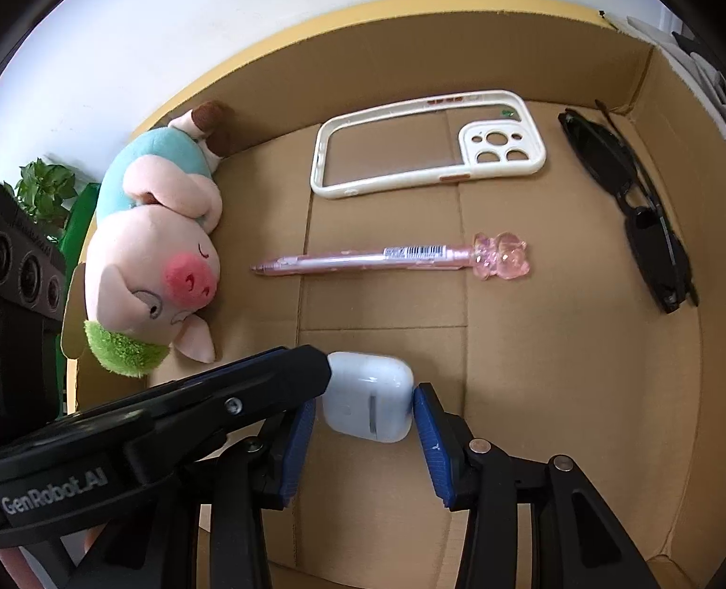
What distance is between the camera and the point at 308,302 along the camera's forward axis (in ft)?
0.550

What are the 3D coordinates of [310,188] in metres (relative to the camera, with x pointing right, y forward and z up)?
(-0.036, 0.190, 0.074)

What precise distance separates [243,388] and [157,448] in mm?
34

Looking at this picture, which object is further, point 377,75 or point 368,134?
point 368,134

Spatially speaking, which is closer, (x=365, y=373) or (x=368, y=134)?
(x=365, y=373)

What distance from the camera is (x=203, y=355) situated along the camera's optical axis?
0.562ft

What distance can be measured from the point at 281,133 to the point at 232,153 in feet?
0.169

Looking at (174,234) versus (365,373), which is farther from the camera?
(174,234)

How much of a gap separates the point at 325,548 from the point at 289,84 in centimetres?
30.7

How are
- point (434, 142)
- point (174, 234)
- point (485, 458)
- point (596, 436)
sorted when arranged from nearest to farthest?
point (485, 458), point (596, 436), point (174, 234), point (434, 142)

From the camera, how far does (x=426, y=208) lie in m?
0.160

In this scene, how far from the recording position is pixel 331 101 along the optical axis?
0.588 feet

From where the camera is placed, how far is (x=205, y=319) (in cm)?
19.1

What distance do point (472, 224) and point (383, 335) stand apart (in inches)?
3.07

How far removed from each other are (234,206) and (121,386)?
0.614ft

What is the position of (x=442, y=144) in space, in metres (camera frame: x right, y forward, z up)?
(0.051, 0.165, 0.098)

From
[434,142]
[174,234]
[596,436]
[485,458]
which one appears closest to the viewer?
[485,458]

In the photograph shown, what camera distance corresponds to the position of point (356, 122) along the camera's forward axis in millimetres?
192

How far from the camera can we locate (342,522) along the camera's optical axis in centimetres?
12.7

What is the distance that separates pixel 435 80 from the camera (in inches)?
6.14

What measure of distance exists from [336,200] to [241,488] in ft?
0.549

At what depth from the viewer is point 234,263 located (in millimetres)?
195

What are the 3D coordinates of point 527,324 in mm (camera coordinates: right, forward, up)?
(82, 127, -14)
